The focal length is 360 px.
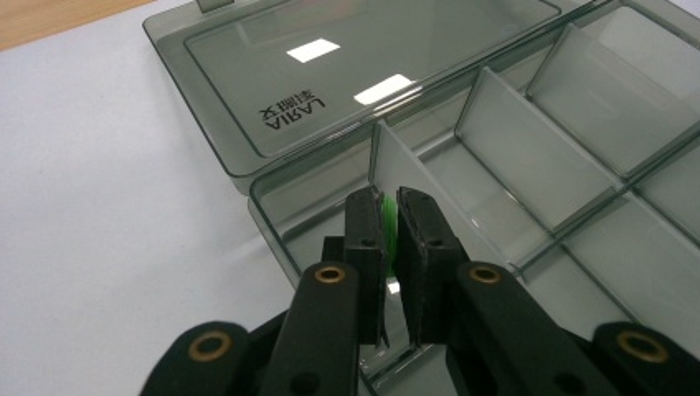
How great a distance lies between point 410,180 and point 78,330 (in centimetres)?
13.0

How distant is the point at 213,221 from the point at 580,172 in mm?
138

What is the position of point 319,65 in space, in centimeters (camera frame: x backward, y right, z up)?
(-18.4, -1.6, 6.8)

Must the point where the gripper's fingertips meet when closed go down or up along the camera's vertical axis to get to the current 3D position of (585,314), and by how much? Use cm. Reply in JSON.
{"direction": "down", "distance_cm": 3.6}

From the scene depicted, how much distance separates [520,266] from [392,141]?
0.07 meters

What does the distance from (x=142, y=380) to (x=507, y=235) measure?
5.69 inches

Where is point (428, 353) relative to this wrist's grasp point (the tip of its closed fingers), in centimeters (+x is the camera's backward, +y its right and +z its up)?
(-1.1, 1.8, -4.7)

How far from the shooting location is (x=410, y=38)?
0.20 metres

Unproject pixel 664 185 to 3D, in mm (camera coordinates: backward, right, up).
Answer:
(-146, 129, 5)

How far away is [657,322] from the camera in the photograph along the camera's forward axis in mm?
124

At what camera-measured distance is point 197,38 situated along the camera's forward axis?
18.9cm

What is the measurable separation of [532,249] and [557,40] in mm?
91

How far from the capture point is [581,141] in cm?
16.9

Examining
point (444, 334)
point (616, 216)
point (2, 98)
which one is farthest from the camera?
point (2, 98)

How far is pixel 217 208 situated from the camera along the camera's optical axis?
15.1 cm

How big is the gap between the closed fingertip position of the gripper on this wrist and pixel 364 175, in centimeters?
4.6

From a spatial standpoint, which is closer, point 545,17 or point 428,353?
point 428,353

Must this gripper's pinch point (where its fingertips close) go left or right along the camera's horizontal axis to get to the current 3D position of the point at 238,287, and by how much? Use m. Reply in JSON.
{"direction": "left", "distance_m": 0.052}

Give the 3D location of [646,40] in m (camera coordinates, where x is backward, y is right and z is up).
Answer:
(-0.166, 0.138, 0.074)

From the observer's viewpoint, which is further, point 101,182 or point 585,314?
point 101,182

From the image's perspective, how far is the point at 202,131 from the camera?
0.15 m

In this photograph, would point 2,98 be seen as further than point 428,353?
Yes

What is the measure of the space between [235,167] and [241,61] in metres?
0.07

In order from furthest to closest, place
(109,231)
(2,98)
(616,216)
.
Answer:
(2,98), (109,231), (616,216)

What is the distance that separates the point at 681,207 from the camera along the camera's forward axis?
0.14 metres

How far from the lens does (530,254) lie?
142mm

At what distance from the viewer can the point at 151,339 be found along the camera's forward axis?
0.13 m
